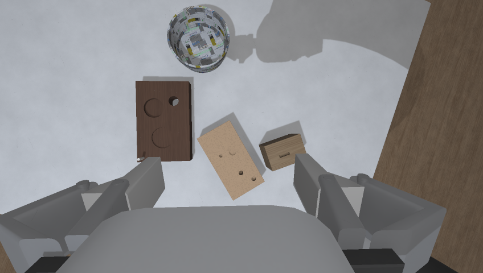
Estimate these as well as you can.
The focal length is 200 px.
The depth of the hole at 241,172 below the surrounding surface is 17 mm.
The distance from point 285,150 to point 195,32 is 318 mm.
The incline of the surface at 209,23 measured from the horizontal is 80°.
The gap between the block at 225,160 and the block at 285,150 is 22 mm.
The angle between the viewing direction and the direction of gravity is 5°.
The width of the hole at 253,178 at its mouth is 10 mm.
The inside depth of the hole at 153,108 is 8 mm.
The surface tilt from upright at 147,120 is 90°.
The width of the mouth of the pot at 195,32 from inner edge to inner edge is 111 mm.
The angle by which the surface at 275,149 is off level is 0°.
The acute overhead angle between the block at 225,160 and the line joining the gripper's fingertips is 61°.
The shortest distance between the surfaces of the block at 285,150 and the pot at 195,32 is 186 mm.
